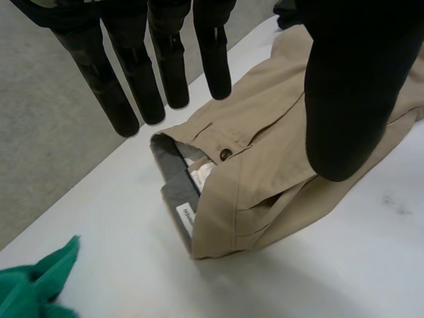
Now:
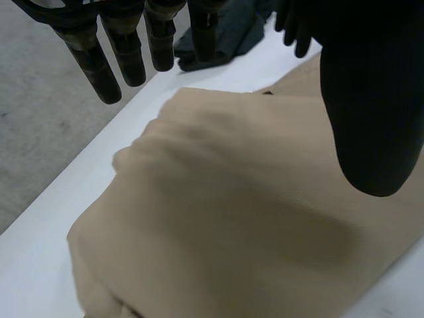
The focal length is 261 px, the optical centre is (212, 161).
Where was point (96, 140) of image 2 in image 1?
[195, 83]
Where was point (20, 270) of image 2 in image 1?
[140, 163]
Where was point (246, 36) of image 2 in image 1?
out of view
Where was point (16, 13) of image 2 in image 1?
out of view
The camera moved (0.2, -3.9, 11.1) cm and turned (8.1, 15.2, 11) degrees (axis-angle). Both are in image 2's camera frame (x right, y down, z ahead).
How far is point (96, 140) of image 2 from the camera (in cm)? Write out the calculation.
In image 1: (195, 83)
Lens distortion: small
Without the rotation = (195, 83) rotated by (-8.1, -15.2, -11) degrees = (113, 130)
Disparity in x = 113 − 96 = 17 px
Pixels from centre = 113 − 212 = -99 px
Depth = (focal length × move right − pixels from centre × move ahead) ÷ disparity = (261 × 0.2 − (-99) × 11.1) ÷ 17 = (52.2 − (-1098.9)) ÷ 17 = 1151.1 ÷ 17 = 67.7 cm
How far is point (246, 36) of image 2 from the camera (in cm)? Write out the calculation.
In image 1: out of view, so can't triangulate
Depth by eye ≈ 55.5 cm
